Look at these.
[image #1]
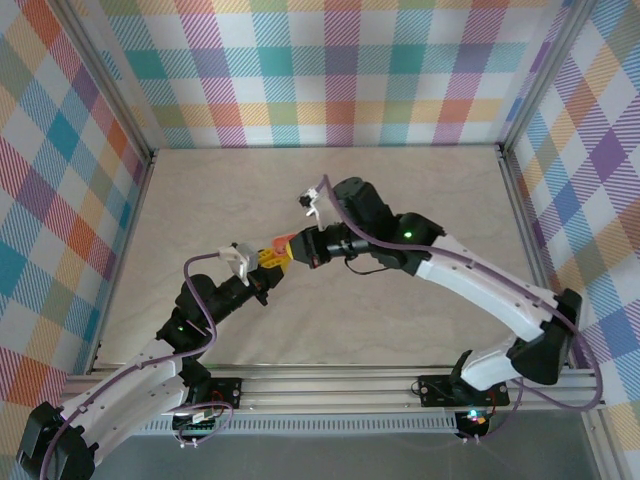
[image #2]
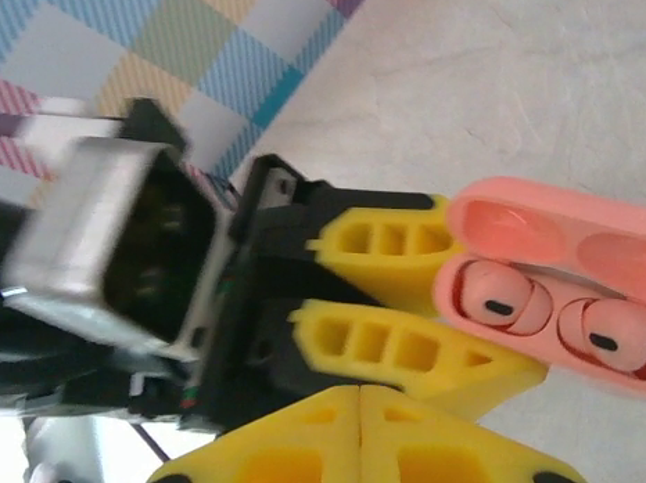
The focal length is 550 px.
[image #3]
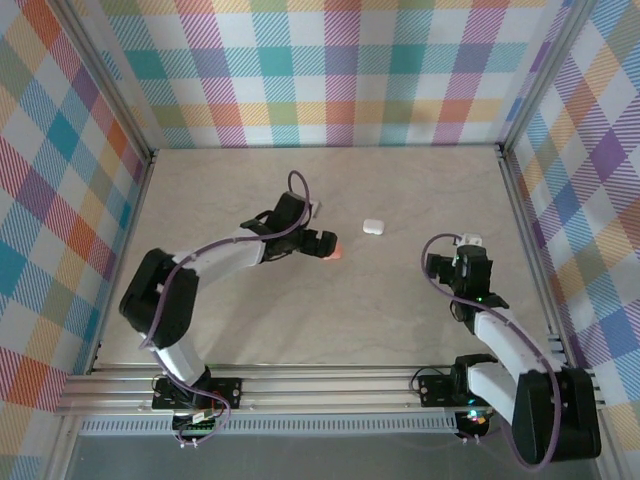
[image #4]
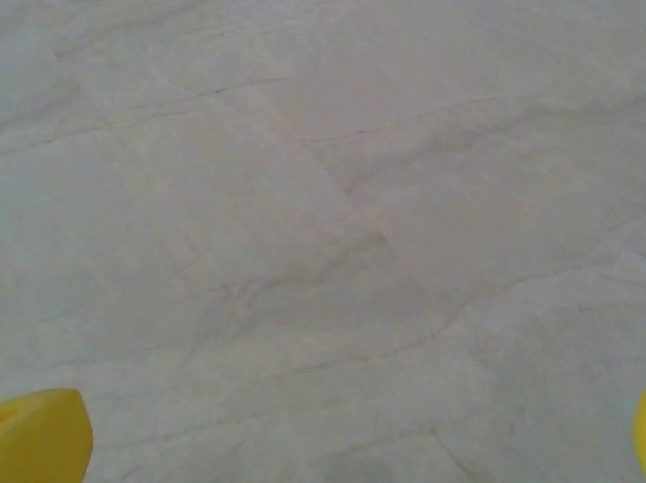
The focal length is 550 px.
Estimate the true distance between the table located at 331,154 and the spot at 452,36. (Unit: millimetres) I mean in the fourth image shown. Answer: ~81 millimetres
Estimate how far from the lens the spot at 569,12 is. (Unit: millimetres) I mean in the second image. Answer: ~422 millimetres
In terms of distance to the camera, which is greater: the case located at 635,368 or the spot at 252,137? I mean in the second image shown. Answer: The spot at 252,137
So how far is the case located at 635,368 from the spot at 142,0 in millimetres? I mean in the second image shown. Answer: ~559 millimetres
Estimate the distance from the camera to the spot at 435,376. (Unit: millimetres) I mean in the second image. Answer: ~138 millimetres
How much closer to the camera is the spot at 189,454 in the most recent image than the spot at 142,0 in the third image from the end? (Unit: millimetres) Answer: 373 millimetres
